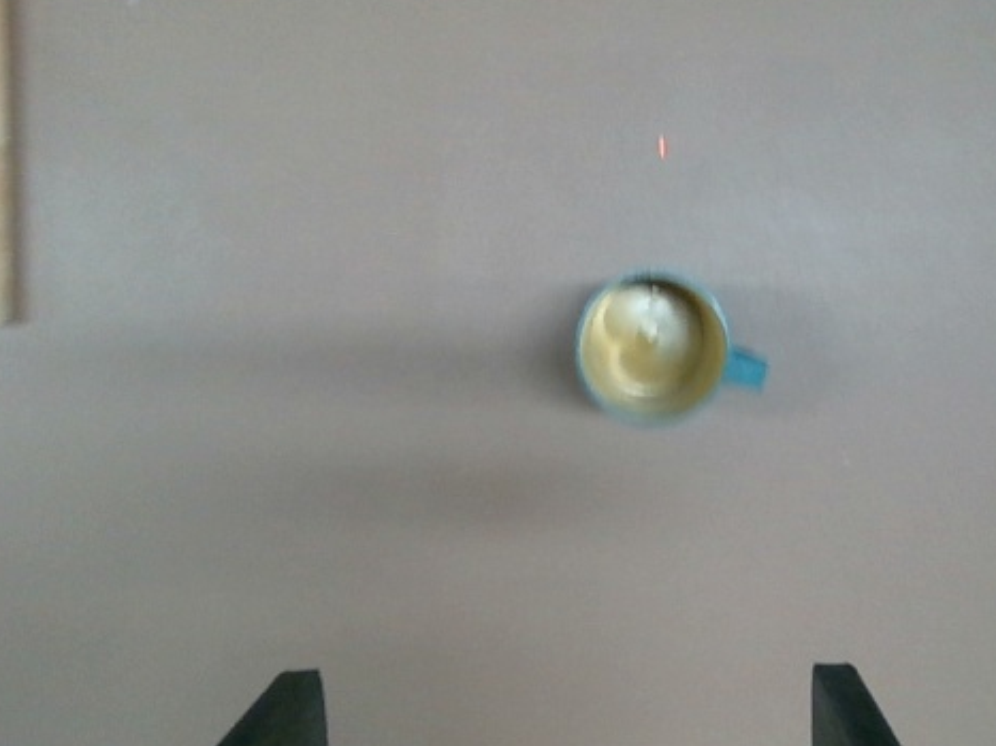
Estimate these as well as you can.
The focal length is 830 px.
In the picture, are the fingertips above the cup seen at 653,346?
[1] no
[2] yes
1
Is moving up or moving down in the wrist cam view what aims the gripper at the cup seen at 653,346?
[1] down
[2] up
2
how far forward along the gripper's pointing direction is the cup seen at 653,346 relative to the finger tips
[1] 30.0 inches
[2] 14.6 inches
2
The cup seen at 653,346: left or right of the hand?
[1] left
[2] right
2
